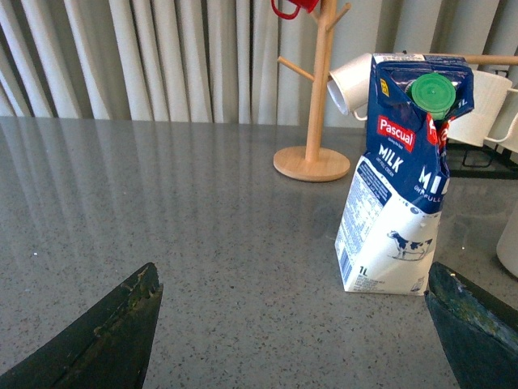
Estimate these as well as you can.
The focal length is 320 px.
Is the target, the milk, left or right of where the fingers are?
I'm going with right.

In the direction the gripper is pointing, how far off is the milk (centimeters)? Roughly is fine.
Still 14cm.

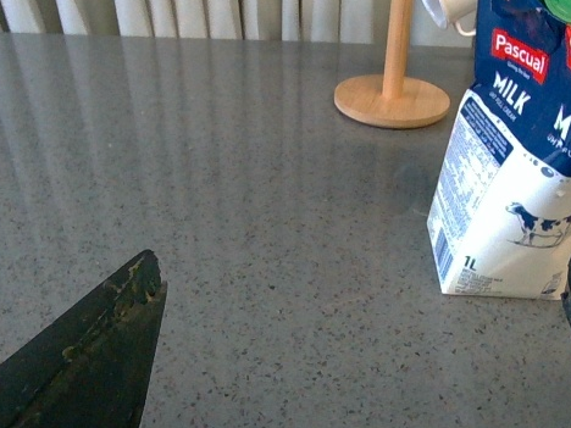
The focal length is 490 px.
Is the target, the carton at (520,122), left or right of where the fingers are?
I'm going with right.

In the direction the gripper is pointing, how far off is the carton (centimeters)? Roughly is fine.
Still 14cm.

